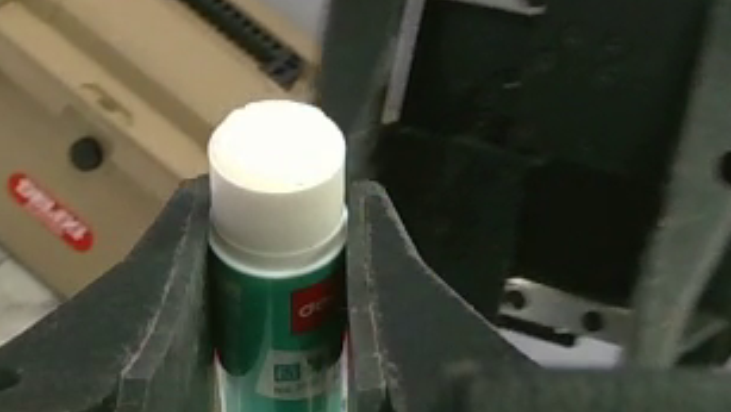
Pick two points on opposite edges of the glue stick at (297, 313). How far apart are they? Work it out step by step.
Real size ≈ 1.3 cm
Edges: (213, 315), (344, 313)
Apparent size = √((344 − 213)² + (315 − 313)²) = 131 px
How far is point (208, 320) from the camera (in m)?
0.089
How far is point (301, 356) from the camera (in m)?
0.080
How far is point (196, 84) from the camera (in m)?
0.638
